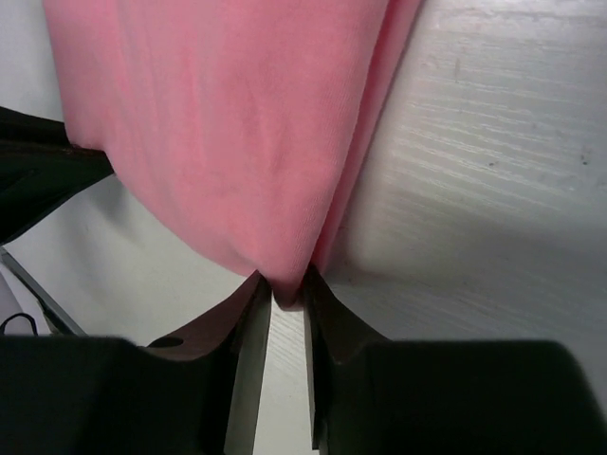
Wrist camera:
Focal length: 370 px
Input: What's the depth to pixel x=46, y=113? No need to be exact. Tell me briefly.
Output: The depth is 11 inches.
Input: the depth at pixel x=553, y=219? No need to be exact. Tell me briefly.
Output: Around 3 inches.
Input: I'd like to know the distance between pixel x=324, y=106 and pixel x=158, y=260. No need to be exact. Tell me briefly.
Output: Just about 7 inches.
Input: In this picture, how far from the camera is pixel x=324, y=106? No need to be exact. Tell me briefly.
Output: Looks like 4 inches.
